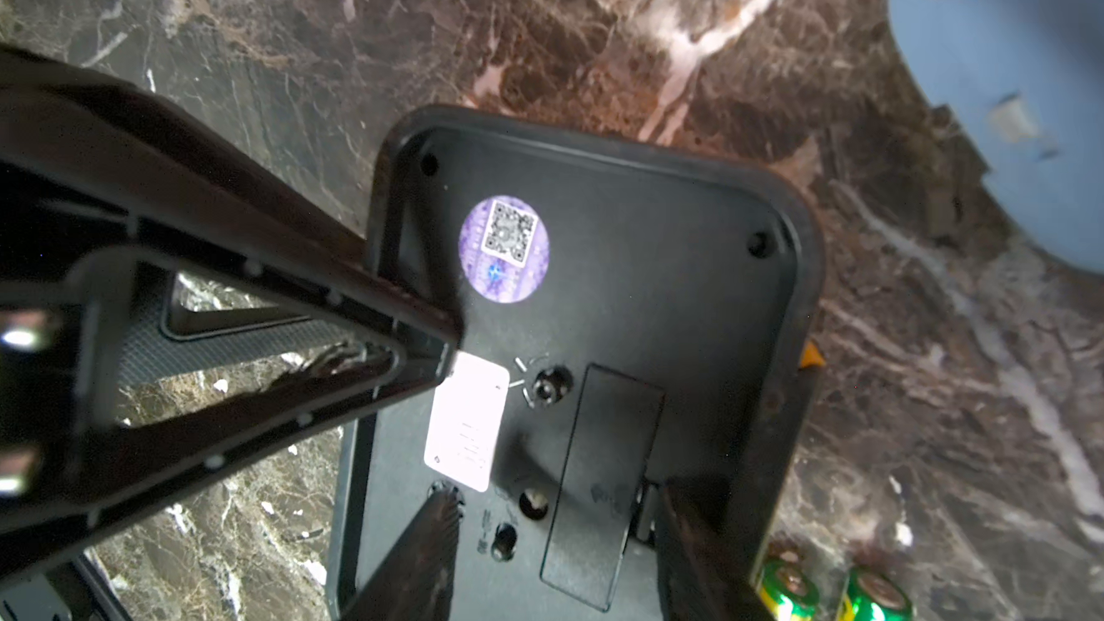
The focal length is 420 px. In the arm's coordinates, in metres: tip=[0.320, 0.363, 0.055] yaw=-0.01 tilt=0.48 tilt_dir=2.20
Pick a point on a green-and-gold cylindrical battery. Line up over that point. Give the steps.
Green-and-gold cylindrical battery: at (877, 608)
Going straight down, the gripper lands at: (562, 495)
Offset right in the picture: about 0.075 m
Offset up in the picture: about -0.028 m
Picture right, in the arm's axes = (cos(yaw), sin(yaw)) = (cos(-0.01), sin(-0.01)) = (1.000, -0.010)
Picture up, in the arm's axes = (-sin(yaw), cos(yaw)) = (0.010, 1.000)
Move = offset right * picture right + offset up * picture up = 0.075 * (1.000, -0.010) + (-0.028) * (0.010, 1.000) = (0.075, -0.029) m
Target = tip + move = (0.320, 0.363) + (0.075, -0.029) = (0.395, 0.334) m
Length of the move = sqrt(0.075^2 + (-0.029)^2) = 0.080 m
Lined up before the move (within 0.02 m)? 0.080 >= 0.02, so no
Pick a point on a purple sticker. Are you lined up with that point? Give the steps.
Purple sticker: at (502, 238)
Going straight down, the gripper lands at: (562, 495)
Offset right in the picture: about -0.015 m
Offset up in the picture: about 0.057 m
Picture right, in the arm's axes = (cos(yaw), sin(yaw)) = (cos(-0.01), sin(-0.01)) = (1.000, -0.010)
Picture up, in the arm's axes = (-sin(yaw), cos(yaw)) = (0.010, 1.000)
Move = offset right * picture right + offset up * picture up = -0.015 * (1.000, -0.010) + 0.057 * (0.010, 1.000) = (-0.014, 0.057) m
Target = tip + move = (0.320, 0.363) + (-0.014, 0.057) = (0.306, 0.420) m
Length of the move = sqrt((-0.014)^2 + 0.057^2) = 0.059 m
Lined up (within 0.02 m)? 0.059 >= 0.02, so no
